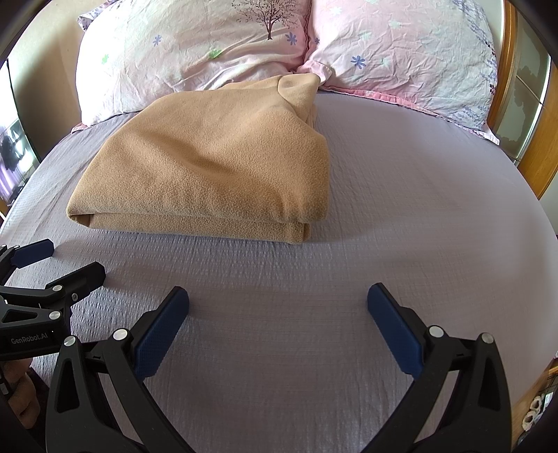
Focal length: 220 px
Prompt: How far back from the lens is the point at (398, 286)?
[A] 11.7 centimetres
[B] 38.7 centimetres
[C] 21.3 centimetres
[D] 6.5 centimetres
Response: A

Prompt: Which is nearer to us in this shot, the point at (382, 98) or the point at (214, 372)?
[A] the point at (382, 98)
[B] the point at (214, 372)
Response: B

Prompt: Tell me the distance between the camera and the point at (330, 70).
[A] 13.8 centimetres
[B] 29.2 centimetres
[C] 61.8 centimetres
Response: B

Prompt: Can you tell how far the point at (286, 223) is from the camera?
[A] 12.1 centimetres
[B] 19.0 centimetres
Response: A

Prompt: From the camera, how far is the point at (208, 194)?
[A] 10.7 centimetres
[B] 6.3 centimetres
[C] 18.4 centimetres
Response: A

